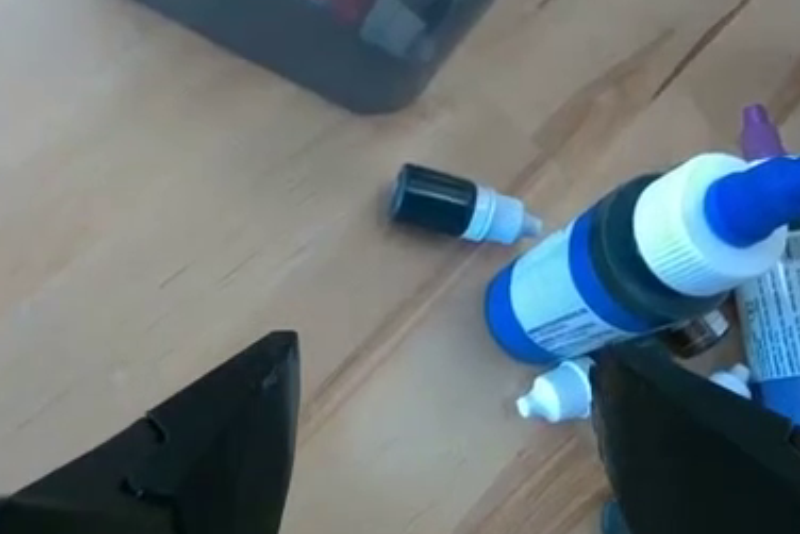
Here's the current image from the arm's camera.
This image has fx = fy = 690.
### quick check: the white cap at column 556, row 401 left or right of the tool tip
right

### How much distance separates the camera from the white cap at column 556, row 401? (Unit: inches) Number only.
8.3

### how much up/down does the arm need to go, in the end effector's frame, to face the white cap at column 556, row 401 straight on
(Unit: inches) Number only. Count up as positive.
-2.4

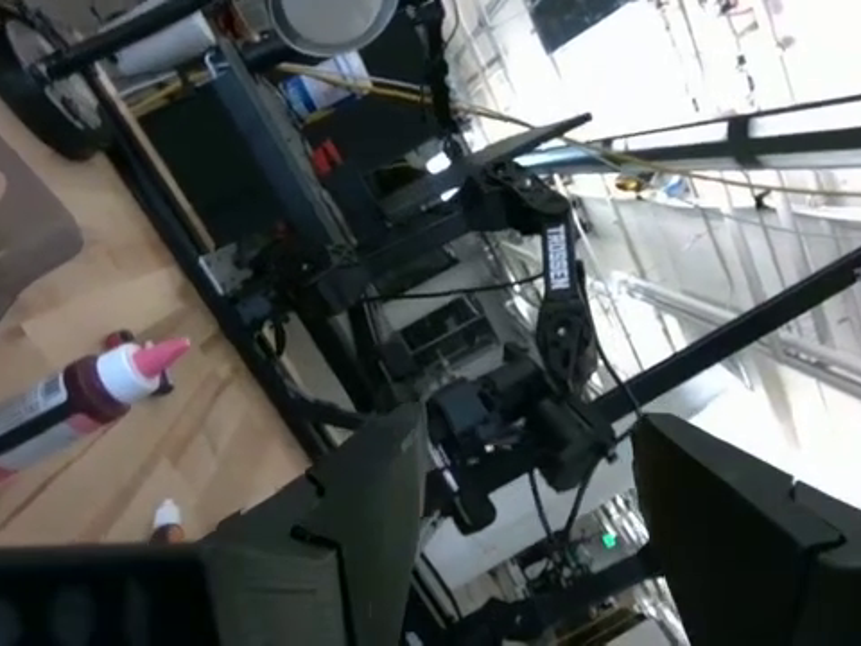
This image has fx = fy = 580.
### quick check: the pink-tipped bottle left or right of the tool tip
left

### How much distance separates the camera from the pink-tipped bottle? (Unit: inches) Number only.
11.0

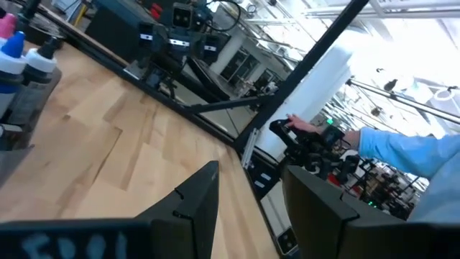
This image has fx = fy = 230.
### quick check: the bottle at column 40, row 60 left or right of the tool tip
left

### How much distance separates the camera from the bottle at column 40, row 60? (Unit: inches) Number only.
9.1

